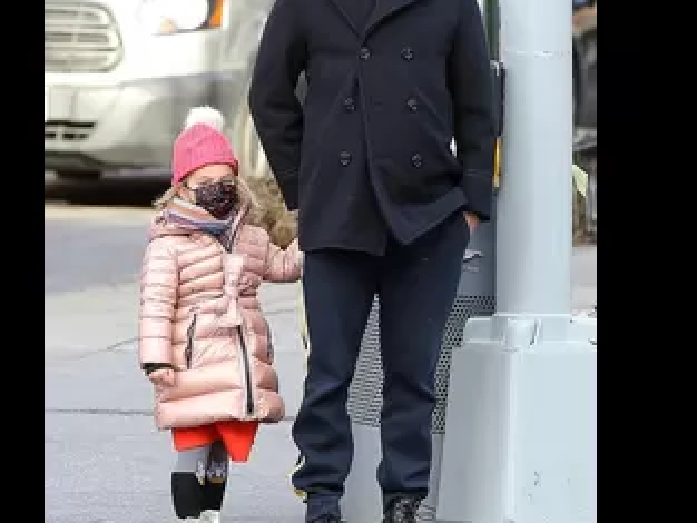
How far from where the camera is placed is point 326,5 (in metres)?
13.8

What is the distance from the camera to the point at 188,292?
13.9 meters

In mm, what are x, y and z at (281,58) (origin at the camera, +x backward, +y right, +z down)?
(-13854, -190, -575)

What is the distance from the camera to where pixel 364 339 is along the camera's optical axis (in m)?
15.0

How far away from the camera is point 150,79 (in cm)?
3283

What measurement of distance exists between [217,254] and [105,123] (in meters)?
18.9

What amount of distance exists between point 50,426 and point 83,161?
1436cm

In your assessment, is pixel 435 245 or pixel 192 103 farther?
pixel 192 103

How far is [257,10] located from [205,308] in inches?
787

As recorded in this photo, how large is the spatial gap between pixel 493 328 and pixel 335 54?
1.13m

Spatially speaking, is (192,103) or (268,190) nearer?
(268,190)

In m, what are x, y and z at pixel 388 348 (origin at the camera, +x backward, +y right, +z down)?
(-13.94, 0.11, 0.25)

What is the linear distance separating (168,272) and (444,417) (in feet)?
3.91

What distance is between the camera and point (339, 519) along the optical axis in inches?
551

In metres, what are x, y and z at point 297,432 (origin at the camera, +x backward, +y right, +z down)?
(-13.97, -0.15, 0.49)

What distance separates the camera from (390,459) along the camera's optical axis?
550 inches

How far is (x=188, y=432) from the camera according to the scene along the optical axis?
13995 mm

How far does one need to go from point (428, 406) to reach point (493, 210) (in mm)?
759

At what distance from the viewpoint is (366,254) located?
13766 millimetres

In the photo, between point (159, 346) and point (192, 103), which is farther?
point (192, 103)

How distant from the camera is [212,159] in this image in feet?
46.0
